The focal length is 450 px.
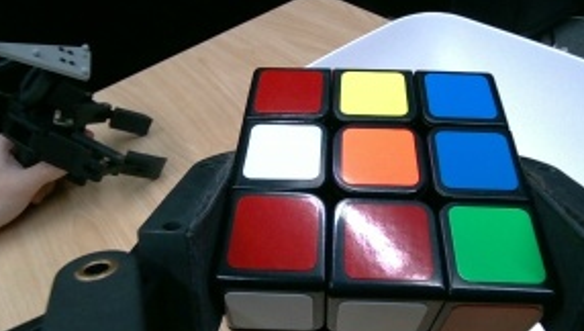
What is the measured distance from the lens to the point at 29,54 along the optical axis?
0.37m

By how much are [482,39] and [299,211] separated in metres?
0.27

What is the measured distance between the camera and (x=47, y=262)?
0.41 meters

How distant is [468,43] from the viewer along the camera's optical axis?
307 millimetres

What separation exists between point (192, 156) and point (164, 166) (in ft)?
0.10

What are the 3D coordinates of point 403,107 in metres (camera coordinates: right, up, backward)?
(0.025, 0.013, -0.096)

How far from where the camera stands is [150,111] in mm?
546

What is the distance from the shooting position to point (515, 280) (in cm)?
7.1

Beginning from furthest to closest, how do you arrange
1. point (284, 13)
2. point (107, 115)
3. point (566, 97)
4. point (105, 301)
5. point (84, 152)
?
point (284, 13) → point (107, 115) → point (84, 152) → point (566, 97) → point (105, 301)

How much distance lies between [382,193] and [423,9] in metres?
1.71

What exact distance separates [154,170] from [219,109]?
0.12 metres

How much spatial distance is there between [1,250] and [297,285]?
441mm

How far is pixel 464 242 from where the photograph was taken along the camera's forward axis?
7.6 centimetres

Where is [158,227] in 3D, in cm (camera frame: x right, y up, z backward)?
(-2.0, -1.0, -7.0)

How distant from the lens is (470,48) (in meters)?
0.31

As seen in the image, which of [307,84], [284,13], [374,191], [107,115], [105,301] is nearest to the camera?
[105,301]

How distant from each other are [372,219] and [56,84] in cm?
37.9

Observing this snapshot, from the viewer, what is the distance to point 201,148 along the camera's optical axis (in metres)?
0.48

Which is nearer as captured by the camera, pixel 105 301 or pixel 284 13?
pixel 105 301

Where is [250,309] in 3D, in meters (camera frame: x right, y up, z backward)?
(-0.007, -0.026, -0.080)

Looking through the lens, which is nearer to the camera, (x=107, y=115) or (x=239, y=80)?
(x=107, y=115)

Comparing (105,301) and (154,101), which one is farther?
(154,101)

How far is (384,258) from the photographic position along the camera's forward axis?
7.5 cm
